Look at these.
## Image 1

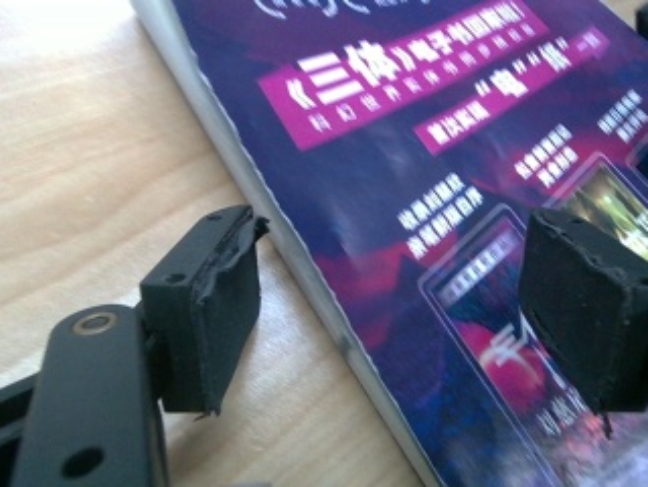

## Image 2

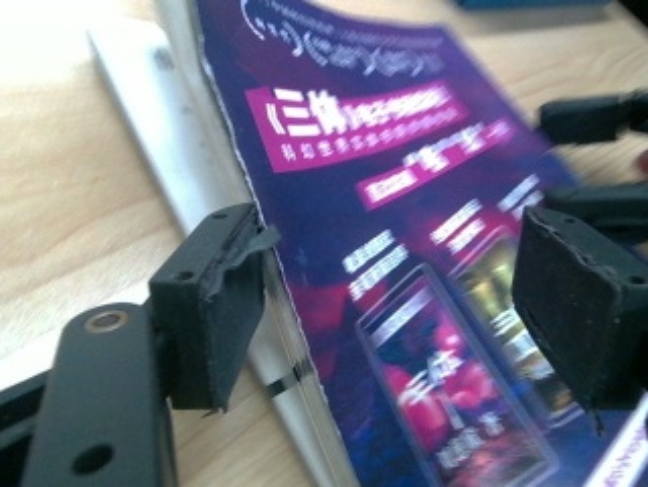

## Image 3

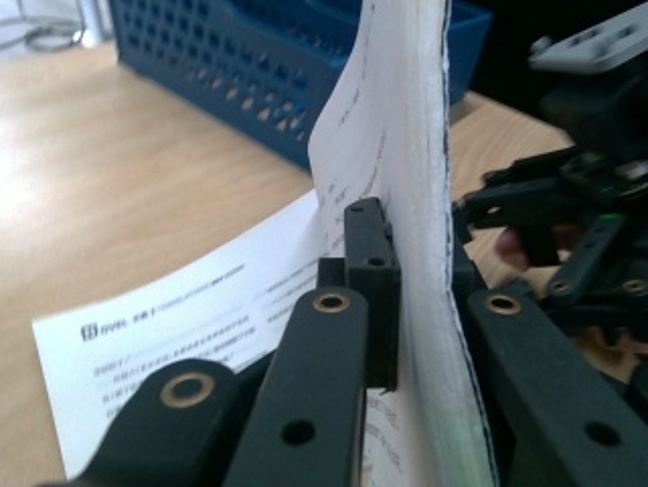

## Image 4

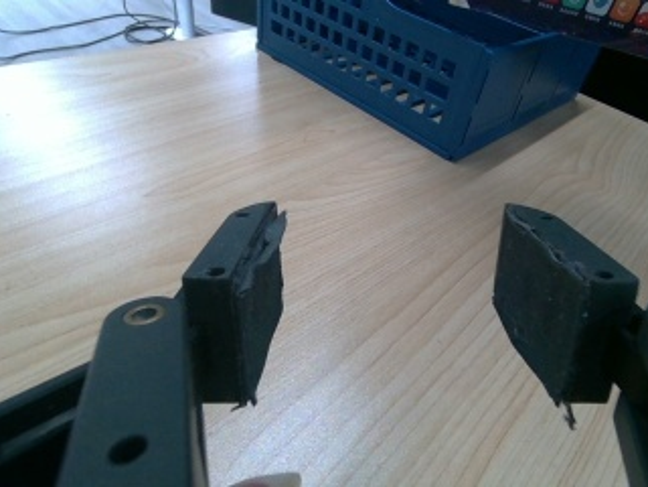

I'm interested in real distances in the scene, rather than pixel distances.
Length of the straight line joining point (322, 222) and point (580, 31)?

approx 0.208 m

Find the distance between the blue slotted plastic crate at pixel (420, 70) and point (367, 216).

Close to 0.129 m.

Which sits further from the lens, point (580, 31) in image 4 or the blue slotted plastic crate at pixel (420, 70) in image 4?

The blue slotted plastic crate at pixel (420, 70) in image 4, by depth.

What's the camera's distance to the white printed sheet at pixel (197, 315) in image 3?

It's 0.228 m away.

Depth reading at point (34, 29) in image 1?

It's about 0.135 m away.

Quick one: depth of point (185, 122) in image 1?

0.128 m from the camera.

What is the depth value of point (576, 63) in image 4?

0.400 m or so.

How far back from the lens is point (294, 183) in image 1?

Roughly 0.105 m from the viewpoint.

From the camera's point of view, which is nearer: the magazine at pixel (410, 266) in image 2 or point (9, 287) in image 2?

It's point (9, 287) in image 2.

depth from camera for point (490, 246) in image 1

0.112 m or so.

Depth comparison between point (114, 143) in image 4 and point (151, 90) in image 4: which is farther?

Looks like point (151, 90) in image 4.

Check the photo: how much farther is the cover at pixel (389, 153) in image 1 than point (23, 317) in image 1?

Just about 0.021 m.

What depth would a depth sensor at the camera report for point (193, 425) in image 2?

About 0.106 m.

